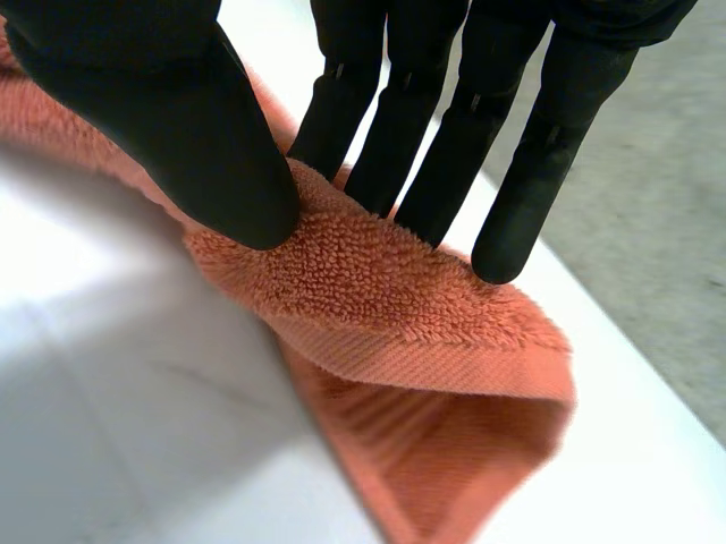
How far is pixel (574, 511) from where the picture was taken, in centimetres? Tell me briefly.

About 23.7 centimetres.

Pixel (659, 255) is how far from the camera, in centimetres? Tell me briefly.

Approximately 50.0 centimetres.

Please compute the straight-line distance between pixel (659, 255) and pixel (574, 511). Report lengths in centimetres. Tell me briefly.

Approximately 37.5 centimetres.

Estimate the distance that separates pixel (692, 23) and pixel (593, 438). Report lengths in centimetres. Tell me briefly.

Best guess: 42.4 centimetres.

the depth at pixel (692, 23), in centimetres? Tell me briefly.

Depth: 44.4 centimetres.

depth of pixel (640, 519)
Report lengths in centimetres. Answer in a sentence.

Pixel (640, 519) sits about 27.5 centimetres away.

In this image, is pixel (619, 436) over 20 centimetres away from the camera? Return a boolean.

true

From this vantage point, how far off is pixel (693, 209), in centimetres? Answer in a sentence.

It's roughly 47.5 centimetres from the lens.

